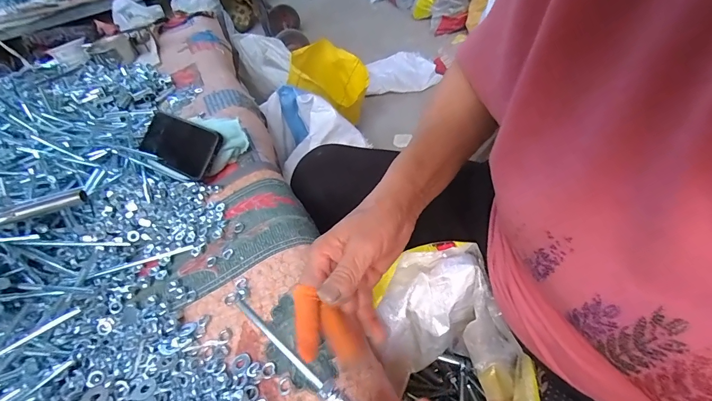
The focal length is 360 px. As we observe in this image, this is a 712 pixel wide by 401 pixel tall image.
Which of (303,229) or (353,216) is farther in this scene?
(303,229)

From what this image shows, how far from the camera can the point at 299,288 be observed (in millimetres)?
286

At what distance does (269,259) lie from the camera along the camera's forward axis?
1.276 feet

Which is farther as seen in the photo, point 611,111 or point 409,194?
point 409,194

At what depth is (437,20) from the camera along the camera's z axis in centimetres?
193.7

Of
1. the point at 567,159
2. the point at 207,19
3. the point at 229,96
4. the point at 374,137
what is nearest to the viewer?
the point at 567,159

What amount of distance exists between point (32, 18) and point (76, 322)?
89.69 inches

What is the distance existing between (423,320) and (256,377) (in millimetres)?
197

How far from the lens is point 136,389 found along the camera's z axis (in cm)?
31.0

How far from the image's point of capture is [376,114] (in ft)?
4.858

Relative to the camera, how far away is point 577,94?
8.16 inches

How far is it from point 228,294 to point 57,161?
36.0 centimetres

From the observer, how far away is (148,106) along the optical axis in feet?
2.482

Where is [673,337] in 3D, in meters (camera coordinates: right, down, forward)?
(0.175, 0.075, 0.198)

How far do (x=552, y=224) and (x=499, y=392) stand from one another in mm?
231

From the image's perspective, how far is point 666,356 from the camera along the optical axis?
20.3 centimetres

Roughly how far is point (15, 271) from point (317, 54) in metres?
0.983

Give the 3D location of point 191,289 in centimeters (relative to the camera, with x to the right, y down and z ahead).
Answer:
(-17.8, 9.7, 38.8)

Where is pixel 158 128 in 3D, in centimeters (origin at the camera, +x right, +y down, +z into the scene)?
(-30.5, -11.1, 55.5)

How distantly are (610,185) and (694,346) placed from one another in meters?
0.092

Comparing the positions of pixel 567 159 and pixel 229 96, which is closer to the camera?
pixel 567 159

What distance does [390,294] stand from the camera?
16.34 inches

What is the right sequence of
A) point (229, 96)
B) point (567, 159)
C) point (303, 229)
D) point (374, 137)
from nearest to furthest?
1. point (567, 159)
2. point (303, 229)
3. point (229, 96)
4. point (374, 137)
